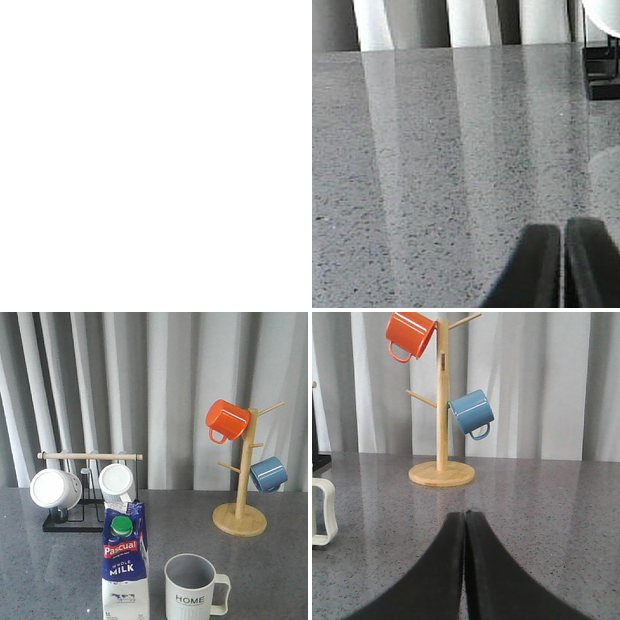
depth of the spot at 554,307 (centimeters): 8.8
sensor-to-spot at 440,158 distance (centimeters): 48.5
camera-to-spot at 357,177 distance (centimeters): 47.3
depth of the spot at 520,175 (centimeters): 44.4
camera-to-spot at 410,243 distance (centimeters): 38.3
